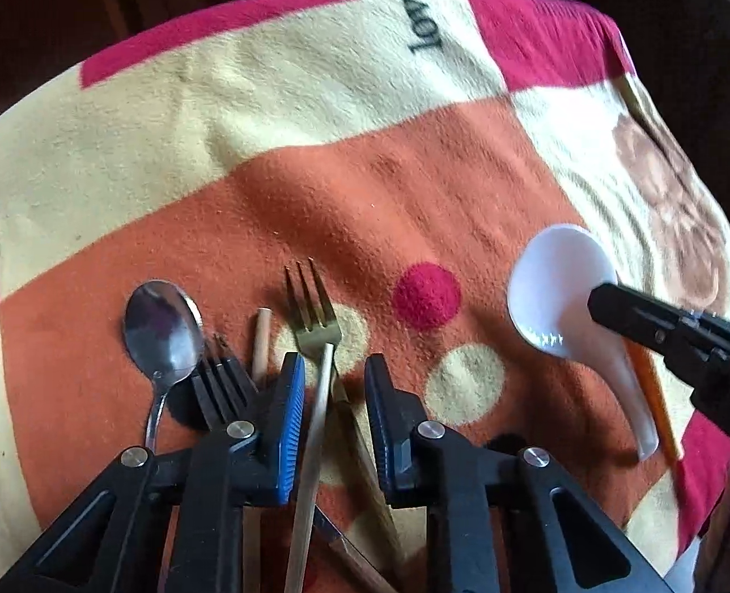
the blanket at (337,184) depth: 158 mm.
depth of the wooden chopstick at (262,343): 132 mm.
Euclidean the gold fork at (317,334)–the steel spoon at (164,333): 61 mm.
sensor-to-gold fork at (317,334) distance: 137 mm.
the spot at pixel (141,109) depth from viewpoint: 131 mm.
the spot at pixel (263,81)/the steel spoon at (164,333) farther from lens: The spot at pixel (263,81).
3D dist the blanket at (337,184) to the black fork at (220,385): 103 mm.
